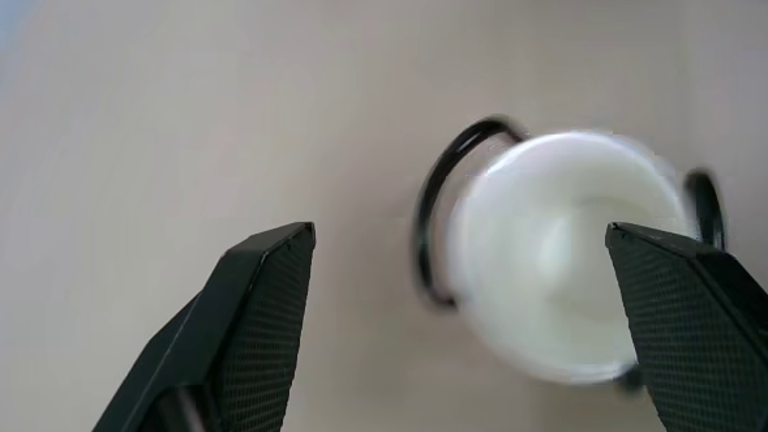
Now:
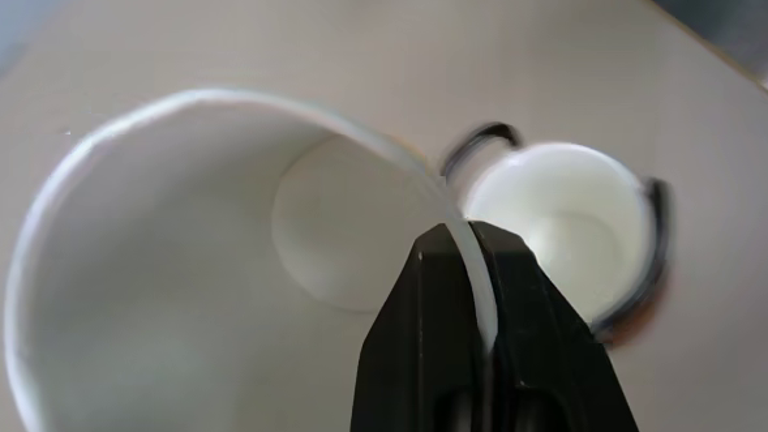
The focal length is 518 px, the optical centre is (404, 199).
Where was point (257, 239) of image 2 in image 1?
hidden
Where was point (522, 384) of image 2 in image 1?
on the gripper
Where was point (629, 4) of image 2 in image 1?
out of view
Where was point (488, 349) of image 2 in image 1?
on the gripper
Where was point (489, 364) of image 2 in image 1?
on the gripper
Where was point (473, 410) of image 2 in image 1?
on the gripper
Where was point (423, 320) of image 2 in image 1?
on the gripper
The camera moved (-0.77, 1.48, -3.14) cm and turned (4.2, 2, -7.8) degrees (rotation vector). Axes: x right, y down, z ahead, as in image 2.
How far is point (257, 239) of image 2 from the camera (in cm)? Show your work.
Same point in image 1: hidden, so can't triangulate
Depth ≈ 12.8 cm
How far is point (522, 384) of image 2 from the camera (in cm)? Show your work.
Same point in image 1: it moves with the camera, so can't triangulate
Depth ≈ 5.8 cm
